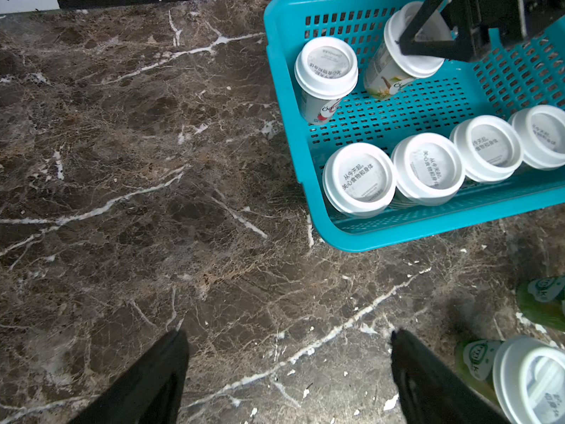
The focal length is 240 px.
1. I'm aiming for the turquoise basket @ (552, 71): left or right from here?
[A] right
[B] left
[A]
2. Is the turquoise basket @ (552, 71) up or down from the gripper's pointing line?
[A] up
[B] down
[A]
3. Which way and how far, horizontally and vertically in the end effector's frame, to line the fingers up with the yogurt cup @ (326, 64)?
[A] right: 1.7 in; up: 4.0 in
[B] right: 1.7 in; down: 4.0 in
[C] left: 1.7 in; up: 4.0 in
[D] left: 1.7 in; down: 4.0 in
[A]
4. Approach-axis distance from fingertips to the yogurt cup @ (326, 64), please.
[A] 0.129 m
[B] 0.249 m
[B]
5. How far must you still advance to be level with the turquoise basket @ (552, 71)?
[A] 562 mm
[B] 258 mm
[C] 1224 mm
[B]
